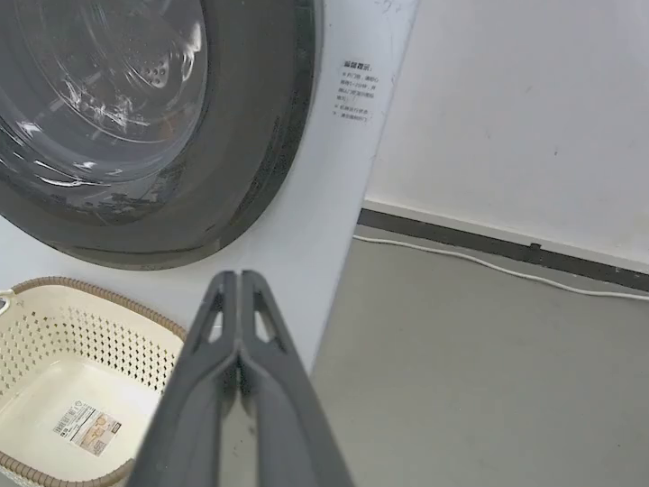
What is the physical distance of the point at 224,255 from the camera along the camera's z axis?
0.503m

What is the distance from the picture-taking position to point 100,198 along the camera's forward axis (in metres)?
0.452

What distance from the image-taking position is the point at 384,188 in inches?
40.21

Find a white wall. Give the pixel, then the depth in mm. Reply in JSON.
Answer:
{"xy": [598, 74], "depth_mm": 846}

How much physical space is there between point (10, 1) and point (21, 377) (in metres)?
0.496

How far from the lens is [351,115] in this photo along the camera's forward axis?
39.0 centimetres

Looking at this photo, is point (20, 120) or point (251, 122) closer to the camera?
point (251, 122)

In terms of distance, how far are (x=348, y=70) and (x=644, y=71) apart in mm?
702

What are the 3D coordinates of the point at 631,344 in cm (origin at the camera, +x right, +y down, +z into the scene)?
(55.8, 18.7, 92.2)

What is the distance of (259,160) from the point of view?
377mm

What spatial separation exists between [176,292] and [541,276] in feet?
2.615

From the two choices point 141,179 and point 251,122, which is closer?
point 251,122

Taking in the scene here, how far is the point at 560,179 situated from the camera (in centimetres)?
95.0

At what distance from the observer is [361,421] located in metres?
0.674

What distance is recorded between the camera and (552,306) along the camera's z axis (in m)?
0.972

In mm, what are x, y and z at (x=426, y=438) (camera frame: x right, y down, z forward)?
(146, 285, 675)

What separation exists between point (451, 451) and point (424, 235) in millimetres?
504

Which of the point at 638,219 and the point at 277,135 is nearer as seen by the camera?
the point at 277,135
